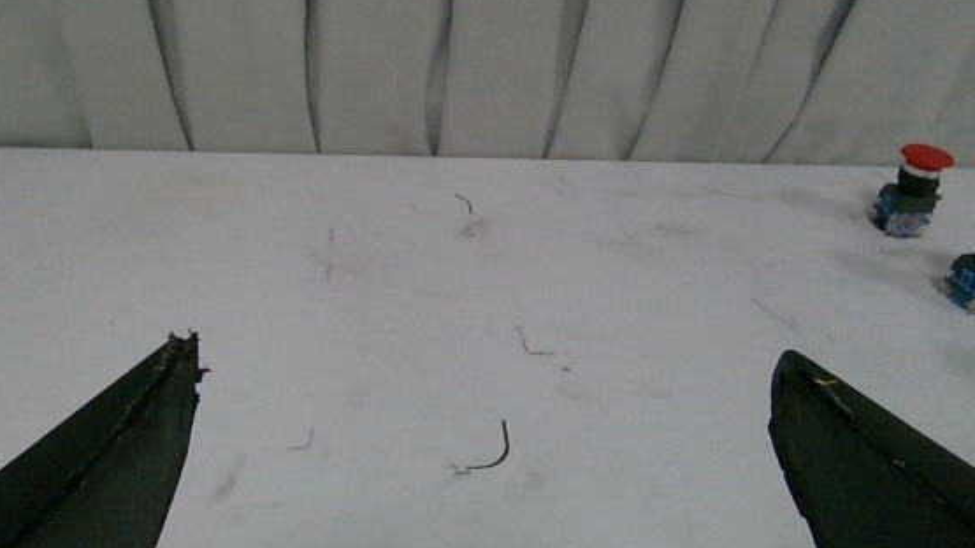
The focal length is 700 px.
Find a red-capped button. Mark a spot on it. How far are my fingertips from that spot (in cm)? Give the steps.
Where the fingertips would meet: at (474, 343), depth: about 10.2 cm
Red-capped button: at (926, 158), depth: about 58.2 cm
Forward = object depth - fingertip depth = 58.2 - 10.2 = 48.0 cm
Right of the fingertips: about 42.2 cm
Down from the fingertips: about -5.2 cm
Total distance = sqrt(forward^2 + right^2 + down^2) = sqrt(48.0^2 + 42.2^2 + (-5.2)^2) = 64.1 cm
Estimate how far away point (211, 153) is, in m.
0.696
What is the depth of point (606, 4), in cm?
60.1
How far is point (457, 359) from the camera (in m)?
0.466
